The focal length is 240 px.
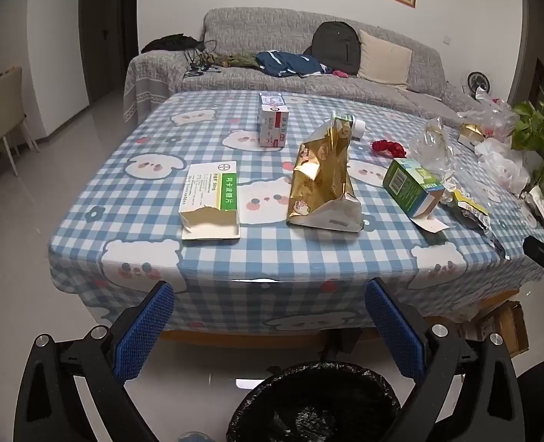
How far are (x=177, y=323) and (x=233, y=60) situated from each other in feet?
4.638

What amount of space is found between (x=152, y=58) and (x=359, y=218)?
1.189m

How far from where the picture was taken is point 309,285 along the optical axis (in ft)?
0.724

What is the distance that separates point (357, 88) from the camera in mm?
1031

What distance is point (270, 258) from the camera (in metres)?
0.224

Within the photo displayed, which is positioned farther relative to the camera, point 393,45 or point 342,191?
point 393,45

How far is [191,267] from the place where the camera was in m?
0.210

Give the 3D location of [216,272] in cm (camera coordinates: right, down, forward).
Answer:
(-5.1, 4.8, 21.1)

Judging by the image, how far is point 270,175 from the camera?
12.60 inches

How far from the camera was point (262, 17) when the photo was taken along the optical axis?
1.191 m

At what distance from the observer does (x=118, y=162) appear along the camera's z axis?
0.330 meters

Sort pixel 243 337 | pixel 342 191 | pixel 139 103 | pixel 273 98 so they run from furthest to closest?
pixel 139 103, pixel 243 337, pixel 273 98, pixel 342 191

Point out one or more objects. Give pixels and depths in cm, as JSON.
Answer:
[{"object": "bin", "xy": [312, 416], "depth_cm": 39.0}, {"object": "crumpled gold bag", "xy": [322, 181], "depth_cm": 28.6}]

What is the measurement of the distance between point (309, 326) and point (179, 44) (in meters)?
1.435

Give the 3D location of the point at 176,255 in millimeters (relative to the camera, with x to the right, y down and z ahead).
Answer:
(-94, 34, 216)

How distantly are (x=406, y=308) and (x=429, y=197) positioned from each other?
0.243 m

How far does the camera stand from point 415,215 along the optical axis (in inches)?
10.97

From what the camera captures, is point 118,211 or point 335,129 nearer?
point 118,211
